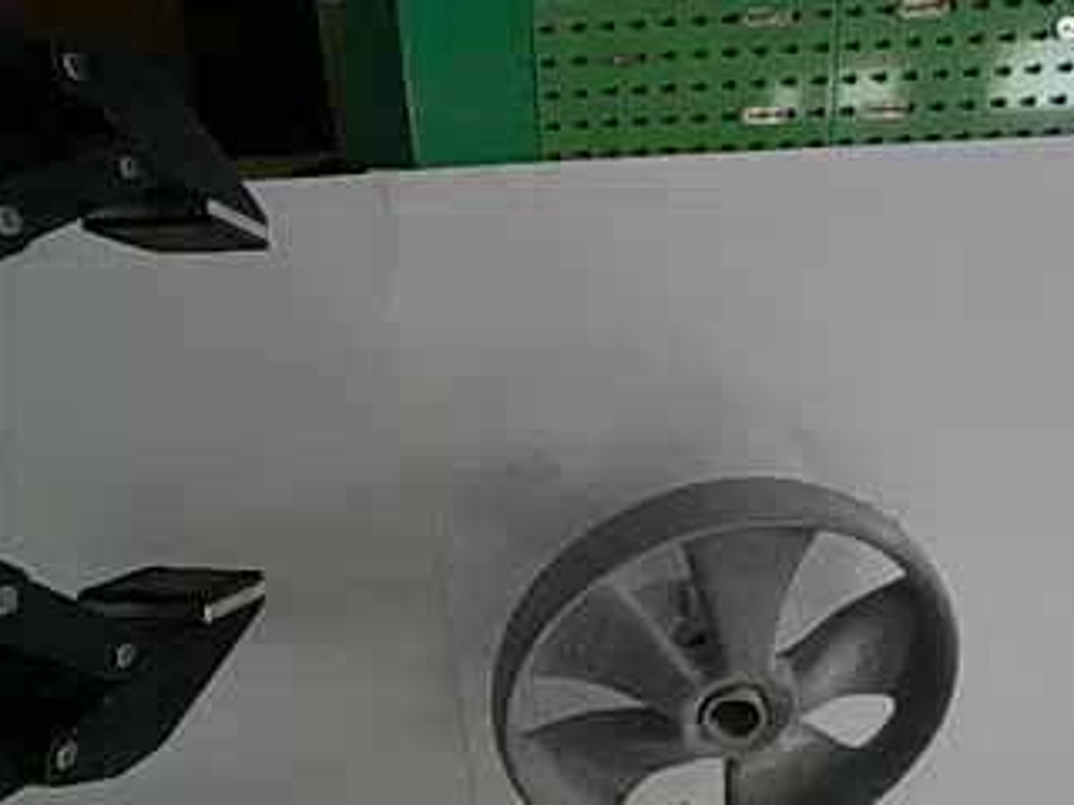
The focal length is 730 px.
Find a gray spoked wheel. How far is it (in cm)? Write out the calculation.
Pixel: (723, 692)
Endpoints: (505, 642), (954, 642)
Apparent size = 954 - 505 = 449 px
True size ≈ 25.5 cm
Depth = focal length × true size / apparent size = 730 × 25.5 / 449 = 41.5 cm
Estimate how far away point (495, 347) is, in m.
0.463
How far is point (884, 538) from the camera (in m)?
0.361
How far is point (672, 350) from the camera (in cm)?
46.1
